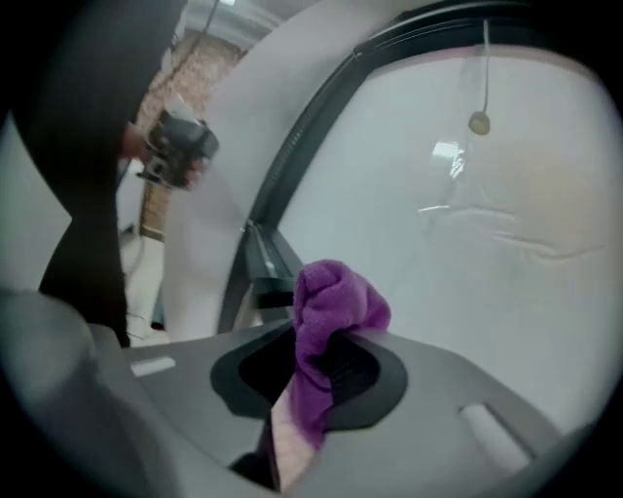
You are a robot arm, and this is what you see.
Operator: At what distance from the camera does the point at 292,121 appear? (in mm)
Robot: Depth: 404 mm.
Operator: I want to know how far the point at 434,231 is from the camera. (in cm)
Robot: 15.2 cm, roughly.
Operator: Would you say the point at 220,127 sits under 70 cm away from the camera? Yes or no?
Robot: yes
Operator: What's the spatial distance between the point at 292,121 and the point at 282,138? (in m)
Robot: ~0.072 m
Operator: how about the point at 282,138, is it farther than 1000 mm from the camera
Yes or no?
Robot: no
